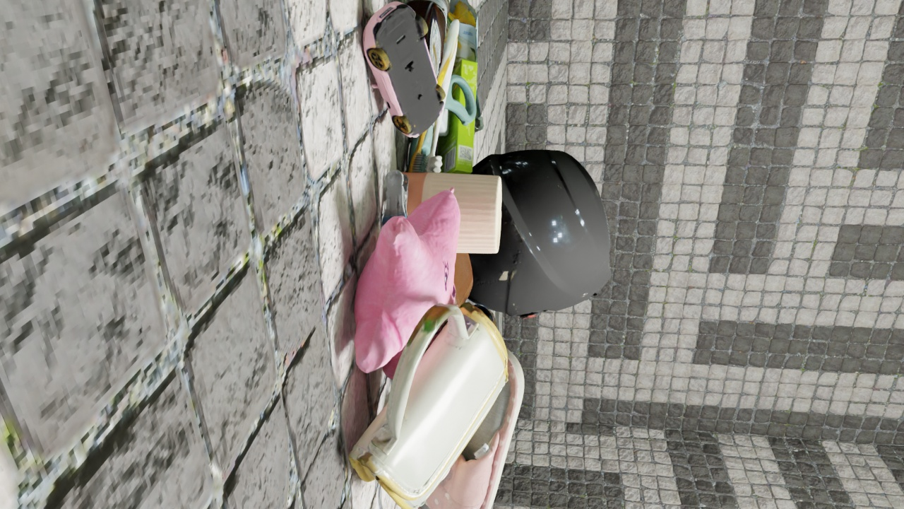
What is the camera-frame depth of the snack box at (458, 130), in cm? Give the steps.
Opposite edges: (469, 59), (453, 173)
True size across the view: about 15.6 cm
Size in pixels = sqrt((469 - 453)^2 + (173 - 59)^2) = 115 px
Focal length: about 650 px
Distance = focal length * true size / size in pixels = 650 * 15.6 / 115 = 88.2 cm
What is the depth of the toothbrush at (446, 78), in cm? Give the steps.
Opposite edges: (456, 40), (436, 172)
True size across the view: about 14.8 cm
Size in pixels = sqrt((456 - 436)^2 + (172 - 40)^2) = 134 px
Distance = focal length * true size / size in pixels = 650 * 14.8 / 134 = 71.8 cm
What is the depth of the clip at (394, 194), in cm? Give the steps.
Opposite edges: (397, 170), (382, 225)
True size across the view: about 5.4 cm
Size in pixels = sqrt((397 - 382)^2 + (225 - 170)^2) = 57 px
Distance = focal length * true size / size in pixels = 650 * 5.4 / 57 = 61.6 cm
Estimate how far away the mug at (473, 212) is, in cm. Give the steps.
Opposite edges: (407, 213), (501, 213)
True size across the view: about 9.7 cm
Size in pixels = 501 - 407 = 94 px
Distance = focal length * true size / size in pixels = 650 * 9.7 / 94 = 67.1 cm
